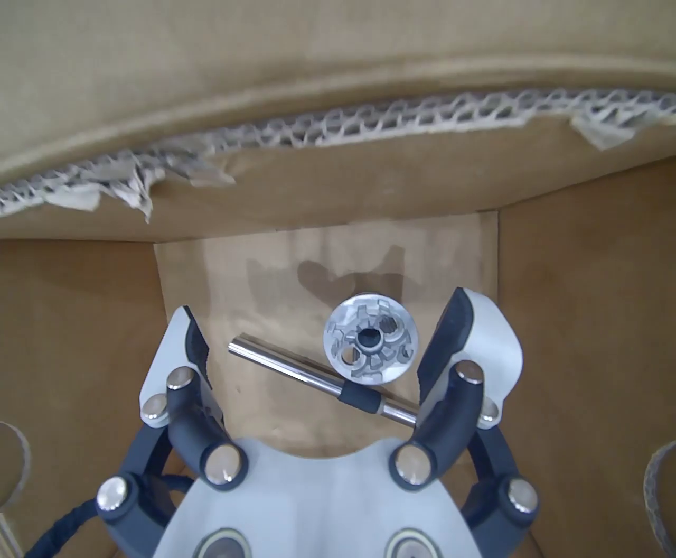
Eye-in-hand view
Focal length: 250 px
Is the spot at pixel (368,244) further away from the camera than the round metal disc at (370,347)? yes
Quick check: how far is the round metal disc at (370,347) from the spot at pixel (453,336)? Approximately 85 mm.
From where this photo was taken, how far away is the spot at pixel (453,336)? It's 87 mm away.
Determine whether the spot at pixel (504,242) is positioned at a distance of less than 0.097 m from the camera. no
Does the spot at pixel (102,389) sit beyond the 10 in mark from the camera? no
